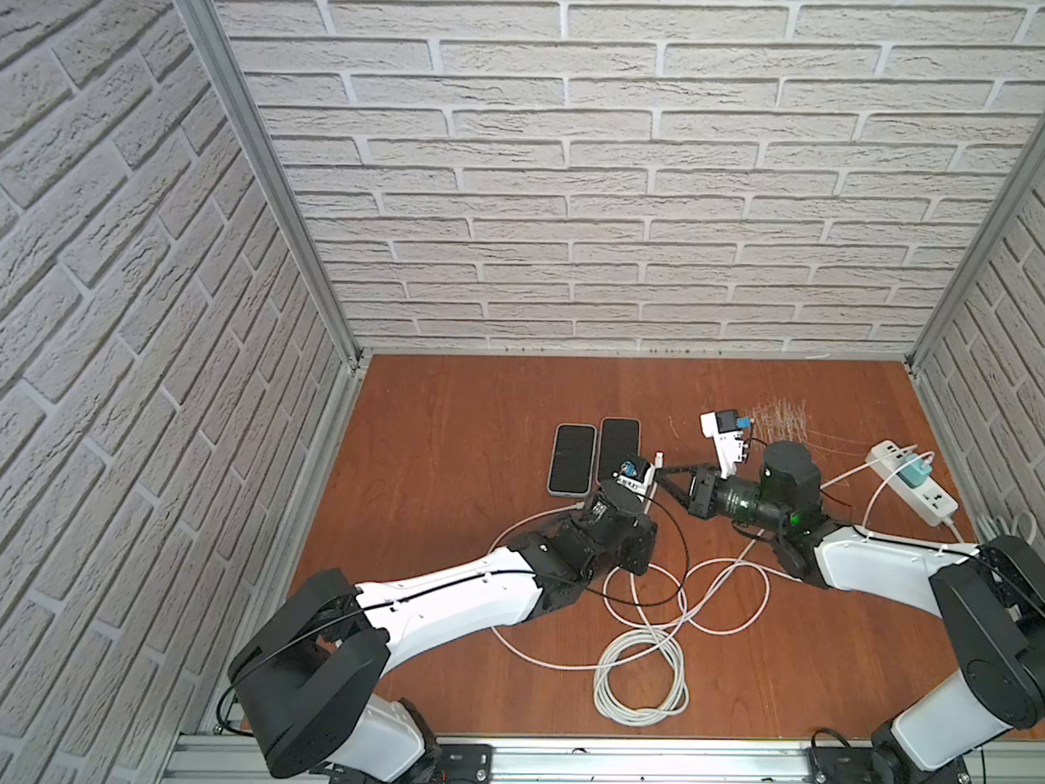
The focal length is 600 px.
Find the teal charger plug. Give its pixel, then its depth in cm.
(914, 474), 97.5 cm
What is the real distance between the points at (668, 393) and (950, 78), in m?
0.661
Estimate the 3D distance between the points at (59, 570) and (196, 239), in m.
0.436
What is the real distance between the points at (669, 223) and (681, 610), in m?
0.644
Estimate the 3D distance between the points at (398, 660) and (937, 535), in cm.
86.6
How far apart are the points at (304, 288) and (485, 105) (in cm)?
48.4
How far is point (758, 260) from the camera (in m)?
1.093
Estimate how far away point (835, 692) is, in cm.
82.7
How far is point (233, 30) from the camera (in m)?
0.808
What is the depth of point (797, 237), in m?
1.063
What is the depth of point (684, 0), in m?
0.775
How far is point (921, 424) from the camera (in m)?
1.134
